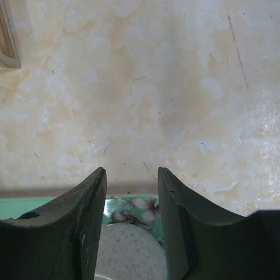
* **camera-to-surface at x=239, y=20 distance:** 19.9 centimetres.
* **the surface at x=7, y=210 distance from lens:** 33.0 centimetres.
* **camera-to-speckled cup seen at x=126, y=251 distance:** 21.0 centimetres.
